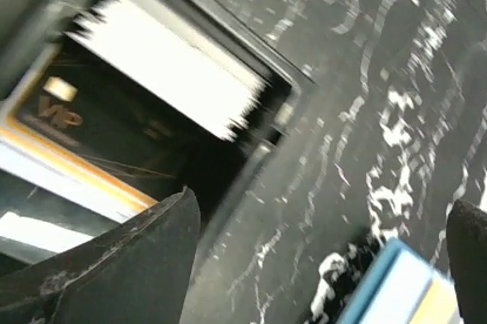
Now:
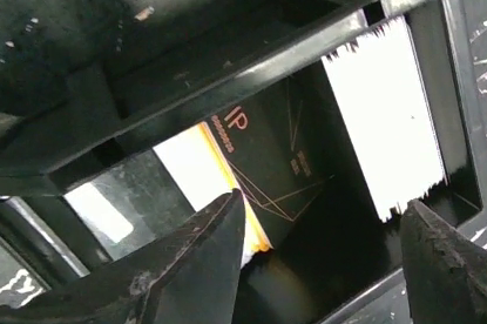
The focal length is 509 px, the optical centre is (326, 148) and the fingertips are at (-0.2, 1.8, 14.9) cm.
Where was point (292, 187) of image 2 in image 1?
[157, 150]
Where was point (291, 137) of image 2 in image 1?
[136, 113]
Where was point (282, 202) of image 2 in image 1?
[154, 166]
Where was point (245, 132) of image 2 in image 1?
[84, 125]
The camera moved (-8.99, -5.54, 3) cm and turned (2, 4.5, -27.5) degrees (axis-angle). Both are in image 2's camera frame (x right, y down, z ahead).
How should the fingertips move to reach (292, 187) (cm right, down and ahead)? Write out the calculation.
Same point in image 1: (157, 150)
Lens distortion: small
With the camera's turn undone = (157, 150) rotated by (-2, -4.5, 27.5) degrees = (128, 77)
Disparity in x = 128 - 292 = -164 px
Pixels from centre = 128 - 326 = -198 px
Depth = (focal length * move right - pixels from centre * move ahead) / disparity = (509 * (-8.99) - (-198) * 3) / (-164) = (-4575.91 - (-594)) / (-164) = -3981.91 / (-164) = 24.3 cm
Right of the camera = (x - centre x) * depth / focal length = (292 - 326) * 24.3 / 509 = -1.6 cm
Down from the camera = (y - centre y) * depth / focal length = (187 - 148) * 24.3 / 509 = 1.9 cm
From the fingertips = (right, down, depth) - fingertips = (-1.6, 1.9, 24.3) - (-0.2, 1.8, 14.9) = (-1.4, 0.1, 9.4) cm
Would closing now pinch that exact spot? no
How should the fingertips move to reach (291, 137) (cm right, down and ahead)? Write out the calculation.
Same point in image 1: (136, 113)
Lens distortion: small
With the camera's turn undone = (136, 113) rotated by (-2, -4.5, 27.5) degrees = (127, 34)
Disparity in x = 127 - 291 = -164 px
Pixels from centre = 127 - 326 = -199 px
Depth = (focal length * move right - pixels from centre * move ahead) / disparity = (509 * (-8.99) - (-199) * 3) / (-164) = (-4575.91 - (-597)) / (-164) = -3978.91 / (-164) = 24.3 cm
Right of the camera = (x - centre x) * depth / focal length = (291 - 326) * 24.3 / 509 = -1.7 cm
Down from the camera = (y - centre y) * depth / focal length = (137 - 148) * 24.3 / 509 = -0.5 cm
From the fingertips = (right, down, depth) - fingertips = (-1.7, -0.5, 24.3) - (-0.2, 1.8, 14.9) = (-1.5, -2.3, 9.4) cm
Would closing now pinch that exact spot? no
